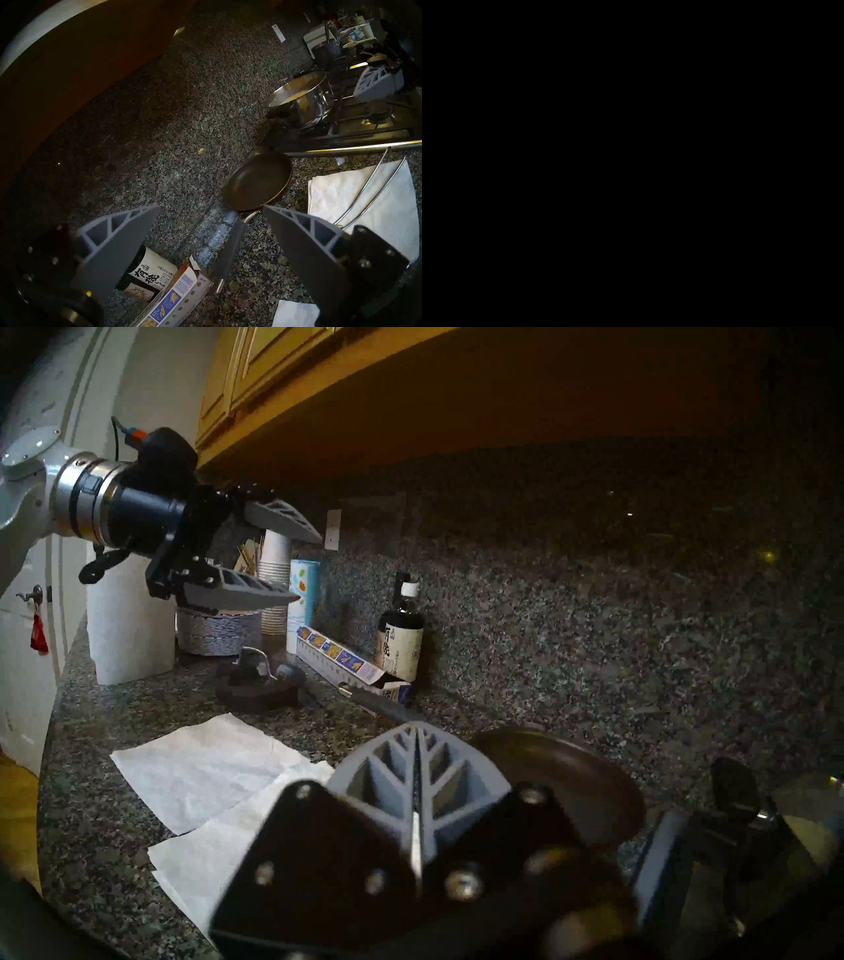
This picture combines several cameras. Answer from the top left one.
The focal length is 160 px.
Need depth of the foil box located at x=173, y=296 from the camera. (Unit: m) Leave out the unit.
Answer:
0.264
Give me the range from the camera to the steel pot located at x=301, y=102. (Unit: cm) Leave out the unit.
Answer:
39.5
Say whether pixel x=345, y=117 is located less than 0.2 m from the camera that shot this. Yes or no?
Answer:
no
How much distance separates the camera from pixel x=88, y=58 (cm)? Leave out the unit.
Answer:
21.1
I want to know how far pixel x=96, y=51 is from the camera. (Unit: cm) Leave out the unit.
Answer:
21.5
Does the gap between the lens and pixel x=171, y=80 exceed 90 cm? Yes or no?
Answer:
no
